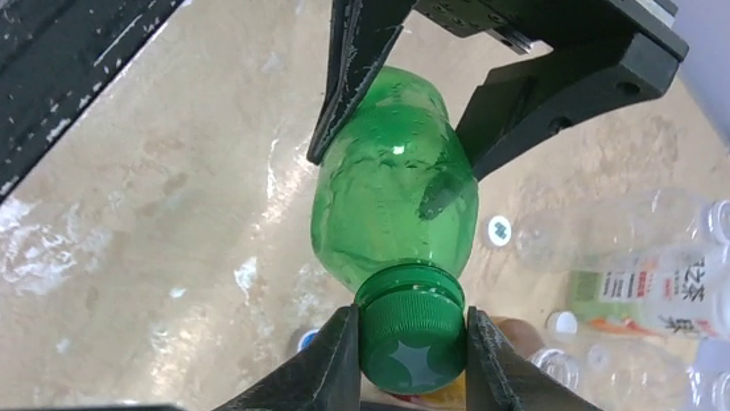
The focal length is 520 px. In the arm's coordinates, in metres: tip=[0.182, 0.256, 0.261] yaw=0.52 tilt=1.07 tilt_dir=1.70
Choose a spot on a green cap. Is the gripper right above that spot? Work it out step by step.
Green cap: pixel (411, 304)
Spot straight below the gripper: (414, 321)
Gap right in the image: about -0.010 m
Gap up in the image: about 0.005 m
Image right, in the arm's axes = (cos(yaw), sin(yaw)) = (cos(0.52), sin(0.52)) = (0.868, 0.497)
Image up, in the arm's axes = (-sin(yaw), cos(yaw)) = (-0.497, 0.868)
Move = gap right * image right + gap up * image up = -0.010 * (0.868, 0.497) + 0.005 * (-0.497, 0.868) = (-0.011, -0.001) m
Target = tip + move = (0.182, 0.256) + (-0.011, -0.001) = (0.171, 0.255) m
Distance to move = sqrt((-0.011)^2 + (-0.001)^2) = 0.011 m
Lined up (within 0.02 m)? 0.011 < 0.02, so yes
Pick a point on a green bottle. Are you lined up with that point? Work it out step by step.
Green bottle: pixel (396, 204)
Spot straight below the gripper: (414, 321)
Gap right in the image: about -0.001 m
Gap up in the image: about 0.035 m
Image right, in the arm's axes = (cos(yaw), sin(yaw)) = (cos(0.52), sin(0.52)) = (0.868, 0.497)
Image up, in the arm's axes = (-sin(yaw), cos(yaw)) = (-0.497, 0.868)
Move = gap right * image right + gap up * image up = -0.001 * (0.868, 0.497) + 0.035 * (-0.497, 0.868) = (-0.018, 0.030) m
Target = tip + move = (0.182, 0.256) + (-0.018, 0.030) = (0.164, 0.286) m
Distance to move = sqrt((-0.018)^2 + 0.030^2) = 0.035 m
Lined up (within 0.02 m)? 0.035 >= 0.02, so no
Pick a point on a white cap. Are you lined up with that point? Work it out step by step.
White cap: pixel (563, 324)
Spot straight below the gripper: (414, 321)
Gap right in the image: about 0.341 m
Gap up in the image: about -0.022 m
Image right, in the arm's axes = (cos(yaw), sin(yaw)) = (cos(0.52), sin(0.52)) = (0.868, 0.497)
Image up, in the arm's axes = (-sin(yaw), cos(yaw)) = (-0.497, 0.868)
Move = gap right * image right + gap up * image up = 0.341 * (0.868, 0.497) + (-0.022) * (-0.497, 0.868) = (0.307, 0.150) m
Target = tip + move = (0.182, 0.256) + (0.307, 0.150) = (0.489, 0.406) m
Distance to move = sqrt(0.307^2 + 0.150^2) = 0.342 m
Lined up (within 0.02 m)? 0.342 >= 0.02, so no
